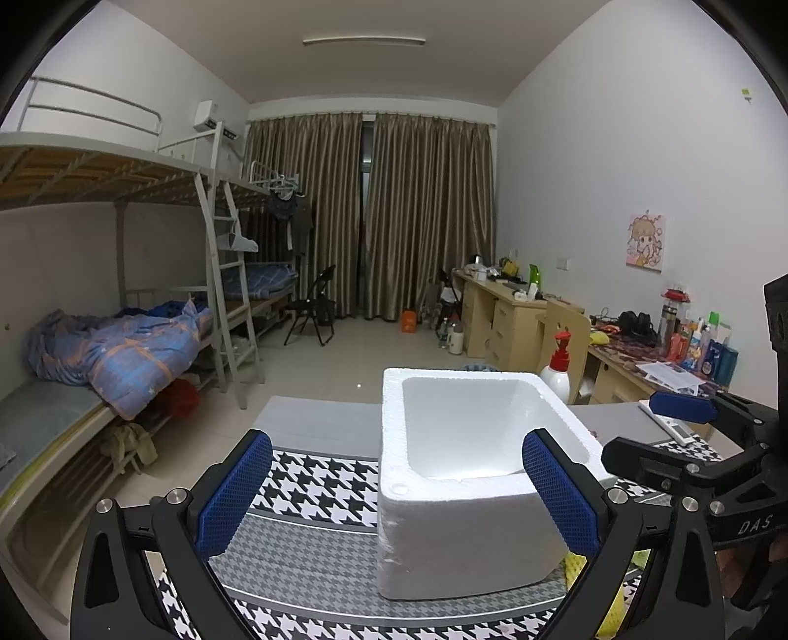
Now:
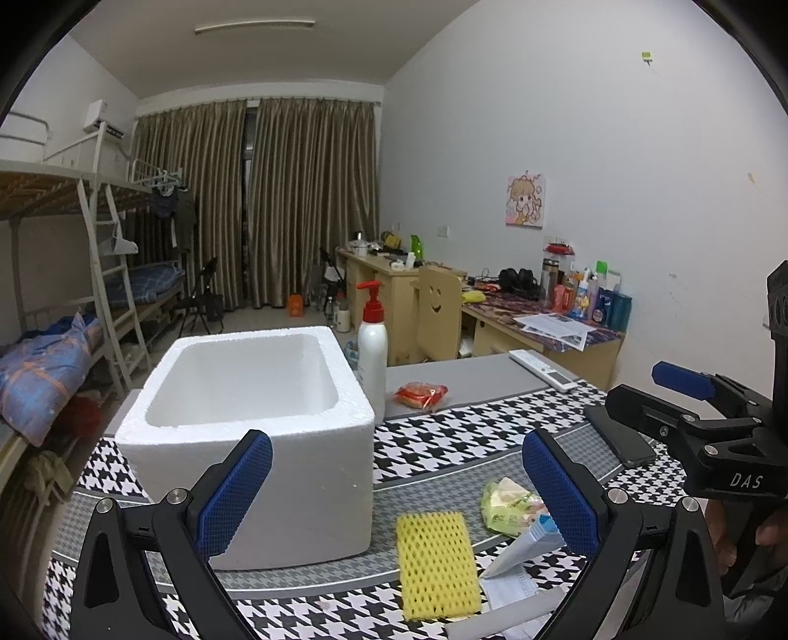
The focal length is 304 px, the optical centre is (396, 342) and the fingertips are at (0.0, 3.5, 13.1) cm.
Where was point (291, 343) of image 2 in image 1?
[505, 388]
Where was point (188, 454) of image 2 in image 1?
[485, 510]
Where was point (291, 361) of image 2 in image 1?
[501, 405]
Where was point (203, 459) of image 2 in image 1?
[504, 514]
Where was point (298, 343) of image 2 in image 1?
[511, 388]
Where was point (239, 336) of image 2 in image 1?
[456, 375]
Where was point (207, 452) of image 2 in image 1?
[509, 506]
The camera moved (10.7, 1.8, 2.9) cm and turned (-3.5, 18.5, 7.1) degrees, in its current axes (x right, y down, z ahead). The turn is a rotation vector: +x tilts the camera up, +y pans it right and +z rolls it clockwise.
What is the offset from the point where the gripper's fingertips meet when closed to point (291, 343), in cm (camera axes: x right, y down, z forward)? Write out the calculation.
Match in image 1: (505, 388)
Lens distortion: too large to triangulate
Depth: about 25.5 cm
Right of the camera: about -9.2 cm
Down from the camera: about 0.1 cm
Offset = (right, down, depth) - fingertips = (-9.2, 0.1, 25.5) - (0.0, 3.5, 13.1) = (-9.2, -3.4, 12.4) cm
Would the fingertips close on that exact spot? no
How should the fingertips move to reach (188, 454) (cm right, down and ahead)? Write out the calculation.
Match in image 1: (485, 510)
Lens distortion: too large to triangulate
Depth: about 11.5 cm
Right of the camera: about -10.1 cm
Down from the camera: about 5.4 cm
Offset = (right, down, depth) - fingertips = (-10.1, 5.4, 11.5) - (0.0, 3.5, 13.1) = (-10.1, 1.9, -1.6) cm
Would the fingertips close on that exact spot? no
